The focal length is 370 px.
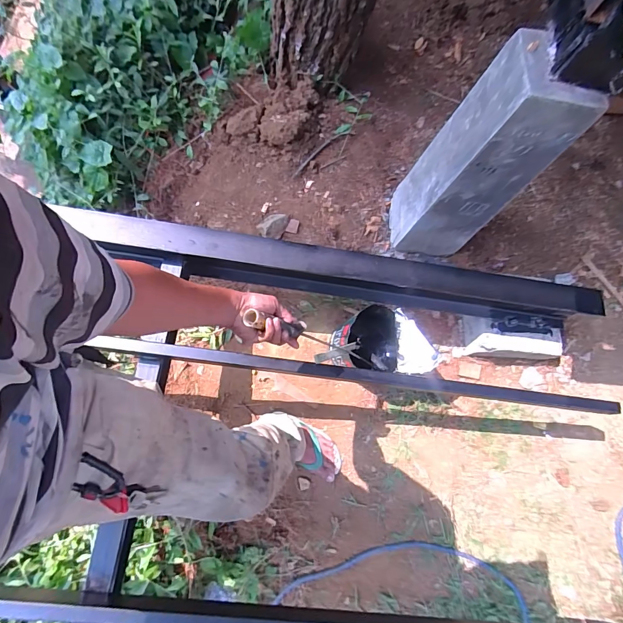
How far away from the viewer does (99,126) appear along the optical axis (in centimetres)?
122.6

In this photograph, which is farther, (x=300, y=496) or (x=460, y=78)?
(x=460, y=78)

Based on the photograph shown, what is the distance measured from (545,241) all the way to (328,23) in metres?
1.00

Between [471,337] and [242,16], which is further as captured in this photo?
[242,16]

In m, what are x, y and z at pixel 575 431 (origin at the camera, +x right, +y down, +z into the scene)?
(0.803, 0.366, 1.159)

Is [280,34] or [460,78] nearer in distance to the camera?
[280,34]

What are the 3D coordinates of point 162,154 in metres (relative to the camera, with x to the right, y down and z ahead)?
(-0.545, -0.573, 1.324)

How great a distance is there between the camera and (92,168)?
46.51 inches

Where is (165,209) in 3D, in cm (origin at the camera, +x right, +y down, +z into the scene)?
(-51.6, -35.8, 128.0)

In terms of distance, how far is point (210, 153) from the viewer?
1.33 metres

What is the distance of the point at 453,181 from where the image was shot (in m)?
0.91

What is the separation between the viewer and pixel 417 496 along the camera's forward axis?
42.17 inches

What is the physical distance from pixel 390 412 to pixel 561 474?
1.709 feet

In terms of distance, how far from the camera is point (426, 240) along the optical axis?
120.2 centimetres

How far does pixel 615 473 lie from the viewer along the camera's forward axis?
1.13 m

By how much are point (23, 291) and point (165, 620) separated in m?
0.77

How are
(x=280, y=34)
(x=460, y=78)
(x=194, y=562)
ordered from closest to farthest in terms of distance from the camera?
1. (x=194, y=562)
2. (x=280, y=34)
3. (x=460, y=78)

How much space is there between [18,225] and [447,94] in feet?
5.51

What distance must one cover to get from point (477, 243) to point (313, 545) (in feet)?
3.57

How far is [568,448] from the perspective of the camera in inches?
44.88

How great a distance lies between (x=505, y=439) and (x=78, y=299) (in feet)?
4.04

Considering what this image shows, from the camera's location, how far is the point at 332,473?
1084 mm

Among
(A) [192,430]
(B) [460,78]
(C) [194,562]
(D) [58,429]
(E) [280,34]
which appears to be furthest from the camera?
(B) [460,78]
